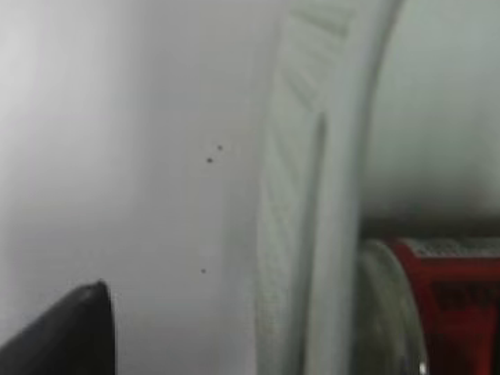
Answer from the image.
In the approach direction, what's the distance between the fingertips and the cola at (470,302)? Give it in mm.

9 mm

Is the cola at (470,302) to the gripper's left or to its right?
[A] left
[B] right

B

